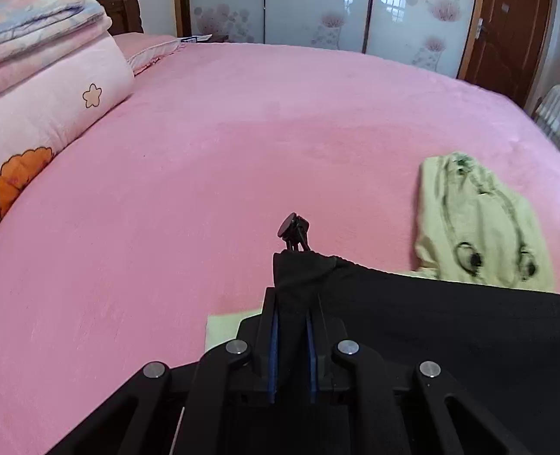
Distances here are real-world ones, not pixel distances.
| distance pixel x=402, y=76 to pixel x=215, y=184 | 84.0 centimetres. |
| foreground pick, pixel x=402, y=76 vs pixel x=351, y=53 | Pixel x=402, y=76. |
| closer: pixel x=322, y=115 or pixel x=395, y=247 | Pixel x=395, y=247. |
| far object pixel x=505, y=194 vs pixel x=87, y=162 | Pixel x=87, y=162. |
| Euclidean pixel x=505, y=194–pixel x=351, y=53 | 97.7 centimetres. |
